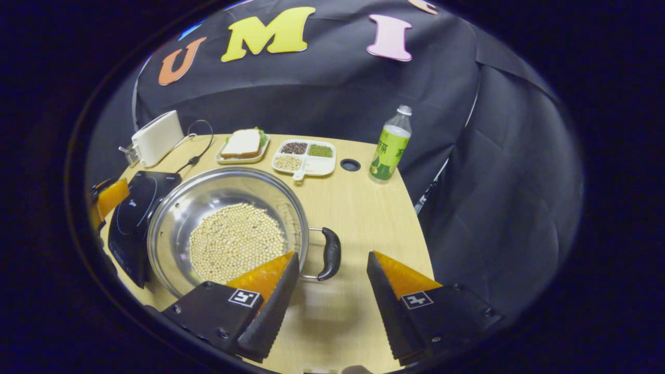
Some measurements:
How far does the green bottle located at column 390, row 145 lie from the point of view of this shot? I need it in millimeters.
Close to 325 millimeters.

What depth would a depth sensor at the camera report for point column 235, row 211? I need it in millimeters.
Somewhere near 279 millimeters.

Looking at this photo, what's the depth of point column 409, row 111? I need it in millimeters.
It's 281 millimeters away.

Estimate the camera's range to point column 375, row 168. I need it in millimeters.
383 millimeters.

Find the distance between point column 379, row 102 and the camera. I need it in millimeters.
546 millimeters, roughly.

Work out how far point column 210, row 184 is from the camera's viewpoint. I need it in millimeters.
About 258 millimeters.

